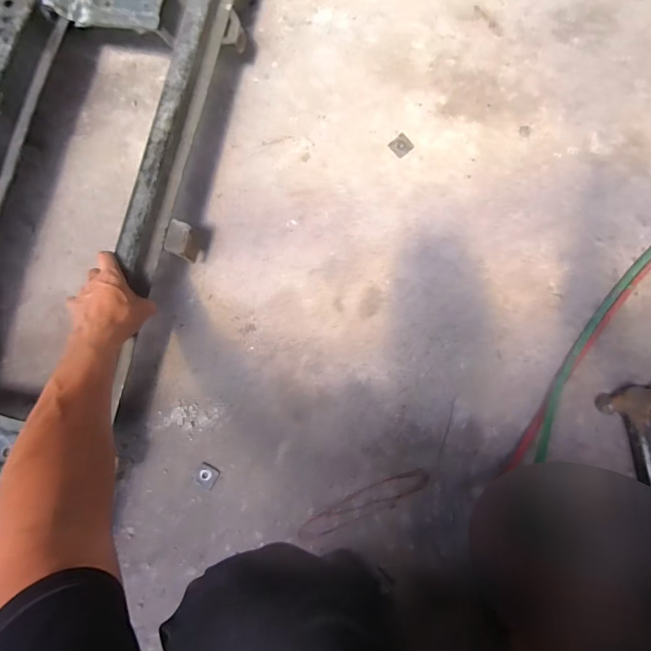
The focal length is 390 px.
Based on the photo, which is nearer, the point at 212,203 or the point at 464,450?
the point at 464,450

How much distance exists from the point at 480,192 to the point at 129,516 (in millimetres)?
774

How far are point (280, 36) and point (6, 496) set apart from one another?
79.7cm

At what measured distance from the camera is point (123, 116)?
0.714 meters

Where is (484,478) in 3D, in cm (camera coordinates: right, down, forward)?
(25.6, 24.6, 59.5)

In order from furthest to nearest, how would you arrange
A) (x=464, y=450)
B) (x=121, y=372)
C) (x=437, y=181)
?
(x=437, y=181)
(x=464, y=450)
(x=121, y=372)

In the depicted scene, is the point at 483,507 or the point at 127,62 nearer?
the point at 483,507

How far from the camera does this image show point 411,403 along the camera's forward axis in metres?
0.614

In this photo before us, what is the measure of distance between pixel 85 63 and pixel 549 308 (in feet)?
2.910

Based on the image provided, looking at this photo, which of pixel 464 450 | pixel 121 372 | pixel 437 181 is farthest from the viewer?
pixel 437 181

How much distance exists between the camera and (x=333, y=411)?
617mm

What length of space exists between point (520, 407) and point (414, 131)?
505 mm

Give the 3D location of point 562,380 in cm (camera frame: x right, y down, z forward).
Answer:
(38.1, 8.9, 59.6)

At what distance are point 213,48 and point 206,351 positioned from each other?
464 millimetres

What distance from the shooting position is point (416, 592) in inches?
22.83

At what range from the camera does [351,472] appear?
596mm

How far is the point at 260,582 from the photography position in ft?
0.832

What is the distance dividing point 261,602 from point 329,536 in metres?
0.386

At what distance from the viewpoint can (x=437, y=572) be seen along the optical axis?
1.896ft

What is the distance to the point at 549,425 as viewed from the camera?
56.4 cm

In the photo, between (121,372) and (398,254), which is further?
(398,254)

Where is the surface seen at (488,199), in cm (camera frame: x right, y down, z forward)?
(28.1, -21.5, 66.6)

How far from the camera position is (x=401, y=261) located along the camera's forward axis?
651 millimetres
